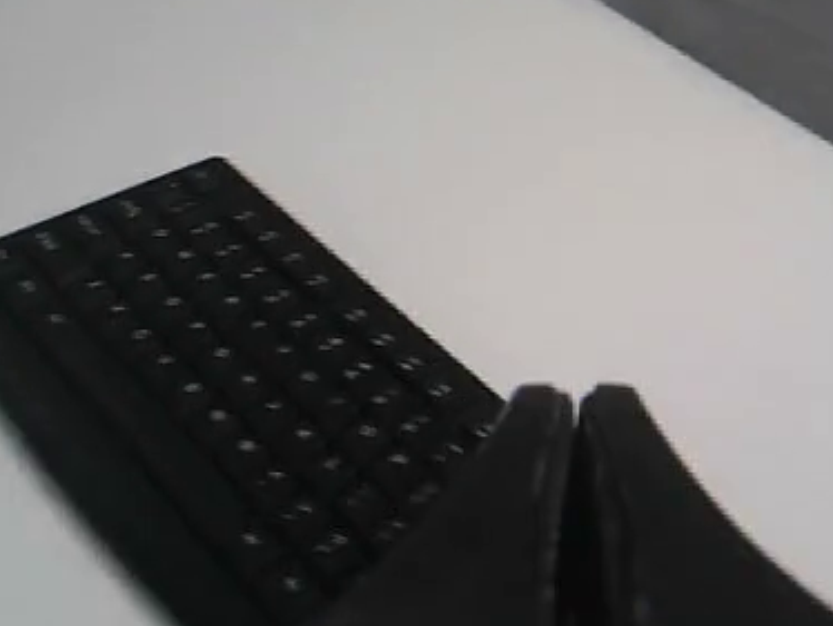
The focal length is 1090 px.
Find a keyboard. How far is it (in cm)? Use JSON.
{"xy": [252, 426], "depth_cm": 42.6}
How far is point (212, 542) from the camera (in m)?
0.388
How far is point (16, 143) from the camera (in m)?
0.570
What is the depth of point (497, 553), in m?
0.080
